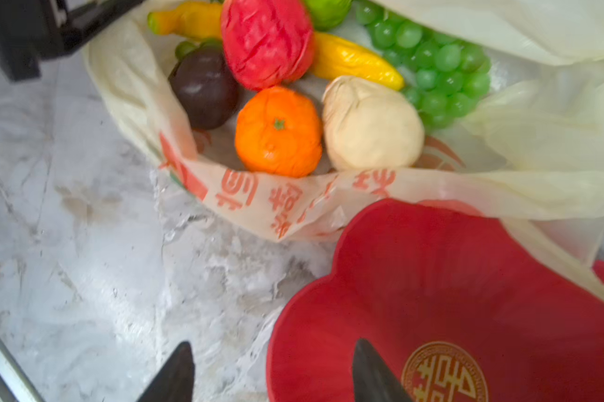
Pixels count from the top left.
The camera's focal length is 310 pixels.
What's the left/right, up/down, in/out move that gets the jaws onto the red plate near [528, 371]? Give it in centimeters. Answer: right: 17.8 centimeters, then down: 12.5 centimeters, then forward: 8.0 centimeters
